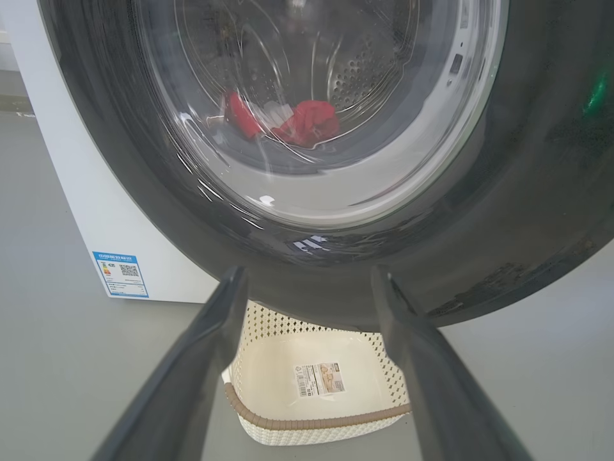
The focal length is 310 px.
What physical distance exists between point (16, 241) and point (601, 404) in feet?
3.979

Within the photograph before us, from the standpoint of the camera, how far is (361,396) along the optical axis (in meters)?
0.501

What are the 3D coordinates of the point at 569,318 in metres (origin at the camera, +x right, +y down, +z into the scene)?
(0.672, 0.225, 0.760)

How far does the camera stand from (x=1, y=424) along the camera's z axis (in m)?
0.368

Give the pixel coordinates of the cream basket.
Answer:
(316, 422)

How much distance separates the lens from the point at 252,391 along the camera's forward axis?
474 millimetres

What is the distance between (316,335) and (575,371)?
0.583 meters

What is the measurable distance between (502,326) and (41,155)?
47.67 inches

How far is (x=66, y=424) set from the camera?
0.384 metres

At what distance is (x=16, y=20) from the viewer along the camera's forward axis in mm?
288

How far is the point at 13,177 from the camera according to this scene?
71.8 centimetres

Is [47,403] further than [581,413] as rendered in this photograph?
No

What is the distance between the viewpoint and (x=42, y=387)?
41.3 centimetres

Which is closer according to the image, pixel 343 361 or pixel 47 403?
pixel 47 403

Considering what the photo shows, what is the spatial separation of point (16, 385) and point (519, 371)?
863 millimetres

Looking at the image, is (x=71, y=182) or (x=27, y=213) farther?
(x=27, y=213)

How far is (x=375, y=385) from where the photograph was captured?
1.709 ft

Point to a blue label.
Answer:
(121, 274)

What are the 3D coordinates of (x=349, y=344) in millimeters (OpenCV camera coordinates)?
(79, 214, 572)
